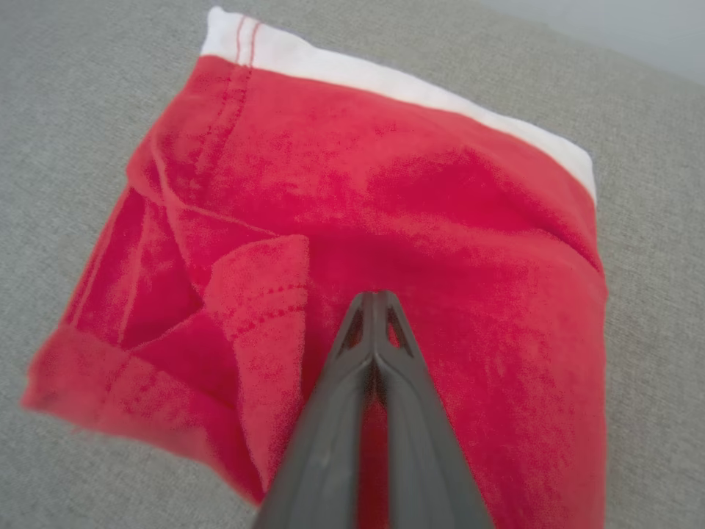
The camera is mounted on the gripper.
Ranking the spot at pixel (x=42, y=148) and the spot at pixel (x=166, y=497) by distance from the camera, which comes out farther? As for the spot at pixel (x=42, y=148) and the spot at pixel (x=166, y=497), the farther away is the spot at pixel (x=42, y=148).
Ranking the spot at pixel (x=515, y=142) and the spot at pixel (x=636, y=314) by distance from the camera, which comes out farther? As for the spot at pixel (x=515, y=142) and the spot at pixel (x=636, y=314), the farther away is the spot at pixel (x=515, y=142).
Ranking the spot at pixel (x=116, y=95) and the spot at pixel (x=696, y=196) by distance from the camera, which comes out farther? As for the spot at pixel (x=116, y=95) and the spot at pixel (x=696, y=196), the farther away is the spot at pixel (x=116, y=95).
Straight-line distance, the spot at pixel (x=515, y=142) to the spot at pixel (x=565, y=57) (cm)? The distance from the spot at pixel (x=515, y=142) to the spot at pixel (x=565, y=57) is 7.7 cm.
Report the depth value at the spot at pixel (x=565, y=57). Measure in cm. Judging by eye, the spot at pixel (x=565, y=57) is 18.8 cm from the camera.
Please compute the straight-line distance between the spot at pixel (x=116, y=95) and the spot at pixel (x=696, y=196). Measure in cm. The distance from the spot at pixel (x=116, y=95) to the spot at pixel (x=696, y=196) is 28.2 cm.
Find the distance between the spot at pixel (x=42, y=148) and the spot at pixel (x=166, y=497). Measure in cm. In the real scene, the spot at pixel (x=42, y=148) and the spot at pixel (x=166, y=497) are separated by 17.4 cm, point to point.
